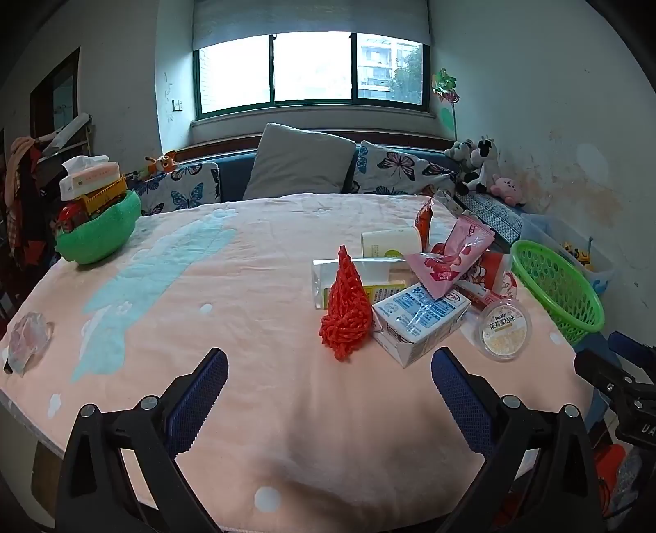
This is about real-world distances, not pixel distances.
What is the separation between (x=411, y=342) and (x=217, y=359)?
0.566ft

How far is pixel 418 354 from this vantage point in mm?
237

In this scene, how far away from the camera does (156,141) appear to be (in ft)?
3.798

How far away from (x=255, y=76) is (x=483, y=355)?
233.8cm

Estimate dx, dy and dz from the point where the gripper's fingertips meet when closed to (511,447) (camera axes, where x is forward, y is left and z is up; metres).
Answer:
(-0.088, -0.051, -0.011)

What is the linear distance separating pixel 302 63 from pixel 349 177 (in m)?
1.304

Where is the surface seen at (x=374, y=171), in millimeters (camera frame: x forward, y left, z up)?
(1216, -248, 561)

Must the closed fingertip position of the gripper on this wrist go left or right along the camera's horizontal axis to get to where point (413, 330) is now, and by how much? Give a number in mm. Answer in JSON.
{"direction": "right", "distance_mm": 83}

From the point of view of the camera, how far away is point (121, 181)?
0.453 meters

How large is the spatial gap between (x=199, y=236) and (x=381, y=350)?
44.0cm

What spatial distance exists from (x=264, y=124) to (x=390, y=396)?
81.44 inches

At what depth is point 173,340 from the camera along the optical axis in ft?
0.872

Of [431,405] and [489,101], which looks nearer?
[431,405]

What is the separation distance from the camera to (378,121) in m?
1.747

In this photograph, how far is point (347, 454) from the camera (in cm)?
16.8

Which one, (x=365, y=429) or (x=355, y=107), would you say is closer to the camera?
(x=365, y=429)

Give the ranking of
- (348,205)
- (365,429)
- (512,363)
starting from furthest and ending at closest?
(348,205), (512,363), (365,429)

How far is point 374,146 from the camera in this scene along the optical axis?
47.64 inches

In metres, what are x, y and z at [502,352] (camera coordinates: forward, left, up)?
(0.226, -0.199, -0.083)

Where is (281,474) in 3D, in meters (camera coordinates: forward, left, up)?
(0.153, 0.036, -0.154)

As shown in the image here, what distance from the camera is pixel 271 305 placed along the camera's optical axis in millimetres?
320

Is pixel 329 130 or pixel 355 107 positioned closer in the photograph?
pixel 329 130

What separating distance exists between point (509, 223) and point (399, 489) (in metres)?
1.207

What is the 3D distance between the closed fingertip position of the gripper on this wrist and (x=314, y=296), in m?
0.191

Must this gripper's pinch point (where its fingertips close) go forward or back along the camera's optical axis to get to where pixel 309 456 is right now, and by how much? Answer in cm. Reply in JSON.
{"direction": "forward", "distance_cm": 3.6}

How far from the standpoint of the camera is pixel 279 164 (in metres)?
1.171

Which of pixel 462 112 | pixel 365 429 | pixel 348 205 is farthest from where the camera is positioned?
pixel 462 112
